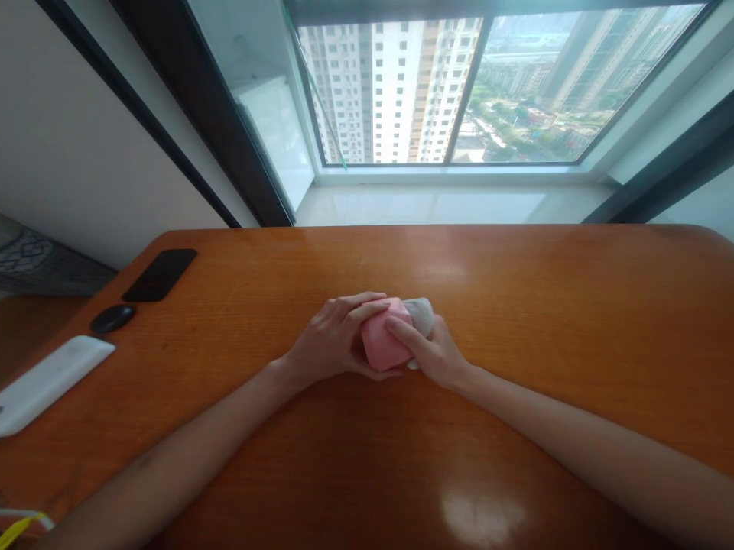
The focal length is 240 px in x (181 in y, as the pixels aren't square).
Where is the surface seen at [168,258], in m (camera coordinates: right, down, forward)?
(-0.438, -0.049, 0.517)

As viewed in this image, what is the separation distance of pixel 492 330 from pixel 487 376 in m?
0.11

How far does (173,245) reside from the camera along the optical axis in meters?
0.55

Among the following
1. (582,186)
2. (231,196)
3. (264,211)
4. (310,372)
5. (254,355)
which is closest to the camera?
(310,372)

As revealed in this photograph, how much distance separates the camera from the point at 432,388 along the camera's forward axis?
0.31 meters

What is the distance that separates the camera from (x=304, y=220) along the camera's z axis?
2.23 m

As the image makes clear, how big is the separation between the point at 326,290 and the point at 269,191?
382 mm

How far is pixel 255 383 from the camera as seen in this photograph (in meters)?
0.29

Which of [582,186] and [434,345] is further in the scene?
[582,186]

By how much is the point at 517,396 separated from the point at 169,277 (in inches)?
24.50

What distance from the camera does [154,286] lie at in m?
0.46

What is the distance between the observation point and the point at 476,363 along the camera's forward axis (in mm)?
321

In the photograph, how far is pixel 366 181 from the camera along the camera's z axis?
187.3cm

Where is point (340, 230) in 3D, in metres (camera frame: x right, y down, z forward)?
(-0.062, -0.139, 0.553)

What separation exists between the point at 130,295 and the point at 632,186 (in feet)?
3.79

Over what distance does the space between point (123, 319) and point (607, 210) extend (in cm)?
115.2

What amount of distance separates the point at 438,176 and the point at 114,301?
210.9cm

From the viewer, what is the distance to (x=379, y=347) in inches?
9.91

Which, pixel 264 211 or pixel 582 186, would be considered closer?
pixel 264 211

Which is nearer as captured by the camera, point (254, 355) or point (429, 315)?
point (429, 315)

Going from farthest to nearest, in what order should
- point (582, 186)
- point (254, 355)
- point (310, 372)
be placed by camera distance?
point (582, 186) > point (254, 355) > point (310, 372)

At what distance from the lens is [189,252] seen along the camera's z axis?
0.53 meters

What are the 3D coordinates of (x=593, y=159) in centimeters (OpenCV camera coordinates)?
(159.0, -107.4, 164.3)
